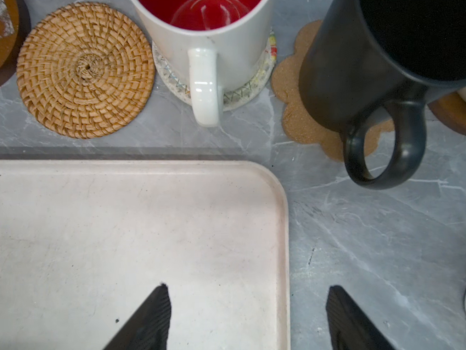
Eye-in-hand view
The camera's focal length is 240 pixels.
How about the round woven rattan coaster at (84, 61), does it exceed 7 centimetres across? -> Yes.
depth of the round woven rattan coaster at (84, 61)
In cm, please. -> 19.7 centimetres.
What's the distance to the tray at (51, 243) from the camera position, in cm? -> 18.3 centimetres.
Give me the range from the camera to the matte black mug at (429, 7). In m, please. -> 0.149 metres.
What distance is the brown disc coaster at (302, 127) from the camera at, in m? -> 0.200 metres.
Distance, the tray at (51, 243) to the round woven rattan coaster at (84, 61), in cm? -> 13.7 centimetres.
